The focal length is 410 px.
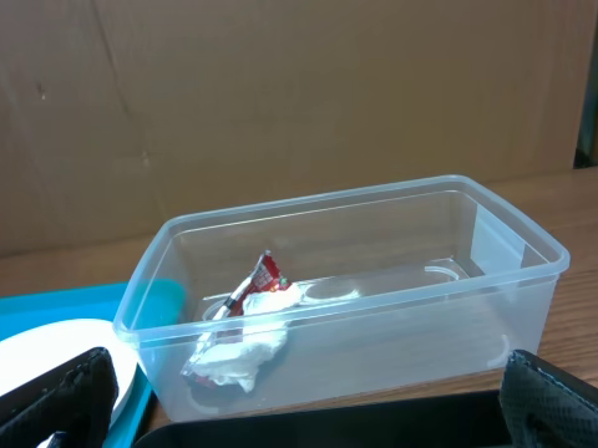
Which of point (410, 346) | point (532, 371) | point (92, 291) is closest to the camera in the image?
point (532, 371)

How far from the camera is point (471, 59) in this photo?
1.826ft

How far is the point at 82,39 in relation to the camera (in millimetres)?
506

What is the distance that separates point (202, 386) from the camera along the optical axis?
0.286 metres

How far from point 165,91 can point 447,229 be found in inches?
15.84

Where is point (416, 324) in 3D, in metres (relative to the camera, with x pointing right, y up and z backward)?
(0.080, -0.068, -0.272)

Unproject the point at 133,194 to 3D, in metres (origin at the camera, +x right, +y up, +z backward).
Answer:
(-0.244, 0.043, -0.602)

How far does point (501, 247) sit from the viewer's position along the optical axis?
1.139ft

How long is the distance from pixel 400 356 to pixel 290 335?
0.276 ft

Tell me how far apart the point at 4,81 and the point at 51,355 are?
36.8 cm

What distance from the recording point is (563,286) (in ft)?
1.252

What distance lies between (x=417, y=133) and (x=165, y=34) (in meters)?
0.373

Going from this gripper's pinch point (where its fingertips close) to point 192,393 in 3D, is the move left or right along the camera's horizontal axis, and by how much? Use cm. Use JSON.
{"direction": "left", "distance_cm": 7.8}

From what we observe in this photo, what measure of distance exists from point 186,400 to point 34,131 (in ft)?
1.496

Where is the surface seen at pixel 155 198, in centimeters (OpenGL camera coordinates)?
(-21.4, 3.8, -60.7)

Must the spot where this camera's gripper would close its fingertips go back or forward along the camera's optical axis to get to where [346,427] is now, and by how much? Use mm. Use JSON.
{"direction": "forward", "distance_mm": 152}

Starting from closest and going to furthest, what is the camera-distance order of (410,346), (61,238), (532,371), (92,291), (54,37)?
(532,371) → (410,346) → (92,291) → (54,37) → (61,238)

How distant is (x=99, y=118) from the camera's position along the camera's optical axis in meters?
0.550

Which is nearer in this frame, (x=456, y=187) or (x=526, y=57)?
(x=456, y=187)

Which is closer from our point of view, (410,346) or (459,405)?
(459,405)

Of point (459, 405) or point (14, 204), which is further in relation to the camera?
point (14, 204)

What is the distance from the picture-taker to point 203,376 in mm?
281

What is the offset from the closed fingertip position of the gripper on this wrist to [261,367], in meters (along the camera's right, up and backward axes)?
(-0.028, -0.065, -0.186)

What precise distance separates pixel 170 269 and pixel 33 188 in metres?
0.346

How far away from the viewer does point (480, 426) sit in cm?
24.5

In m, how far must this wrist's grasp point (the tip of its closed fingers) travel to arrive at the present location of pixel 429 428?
0.194

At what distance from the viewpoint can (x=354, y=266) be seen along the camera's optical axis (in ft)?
1.477
